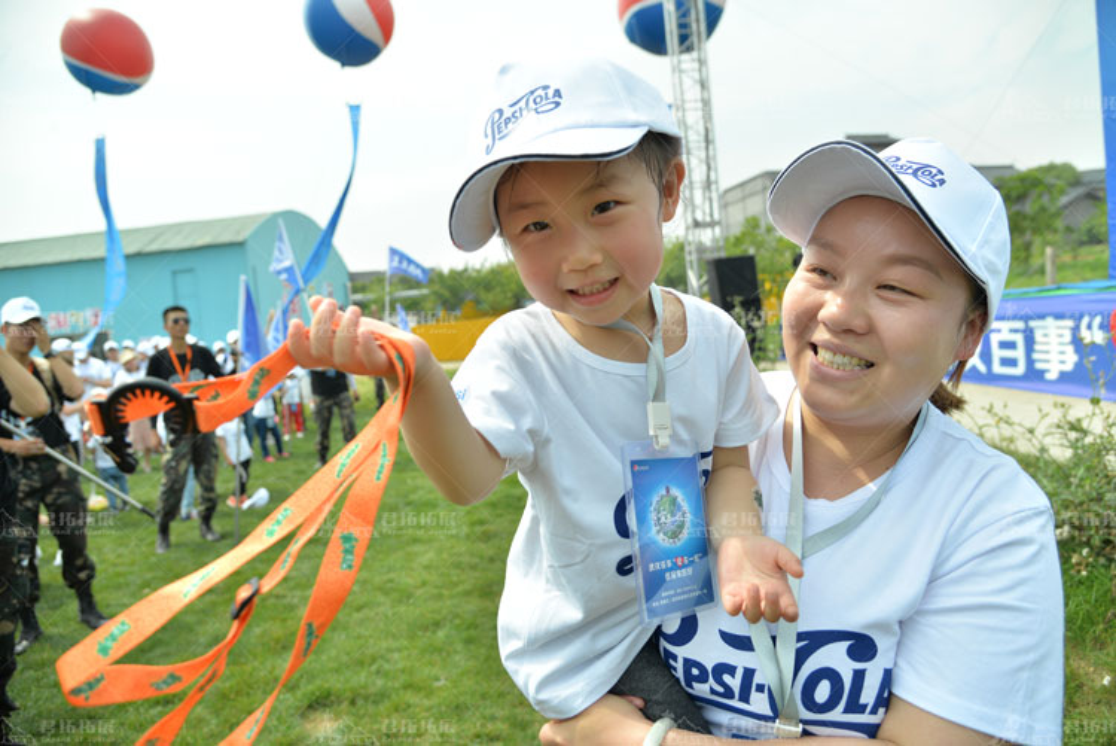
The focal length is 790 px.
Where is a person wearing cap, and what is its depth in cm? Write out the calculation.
Position in the image: (584, 381)
Endpoints: (543, 64), (619, 690)
Size in the image = √((619 − 543)² + (690 − 64)²) = 631 px
Real size ≈ 53.2 cm
Distance from the camera = focal length × real size ÷ size in the image = 790 × 53.2 ÷ 631 = 66.6 cm
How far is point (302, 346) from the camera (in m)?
0.513
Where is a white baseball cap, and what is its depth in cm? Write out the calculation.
Position in the image: (905, 186)
Endpoints: (786, 169), (1009, 234)
Size in the image = √((1009 − 786)² + (234 − 169)²) = 232 px
Real size ≈ 18.1 cm
Distance from the camera = focal length × real size ÷ size in the image = 790 × 18.1 ÷ 232 = 61.6 cm
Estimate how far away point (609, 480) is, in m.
0.671
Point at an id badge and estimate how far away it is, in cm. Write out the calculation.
Position in the image: (668, 530)
Endpoints: (649, 441), (679, 615)
Size in the image = √((679 − 649)² + (615 − 441)²) = 177 px
Real size ≈ 15.2 cm
Distance from the camera = focal length × real size ÷ size in the image = 790 × 15.2 ÷ 177 = 67.8 cm
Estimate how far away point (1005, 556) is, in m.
0.589
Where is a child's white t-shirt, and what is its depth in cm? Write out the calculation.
Position in the image: (585, 481)
Endpoints: (534, 705), (674, 294)
Size in the image = √((674 − 534)² + (705 − 294)²) = 434 px
Real size ≈ 37.5 cm
Distance from the camera = focal length × real size ÷ size in the image = 790 × 37.5 ÷ 434 = 68.3 cm
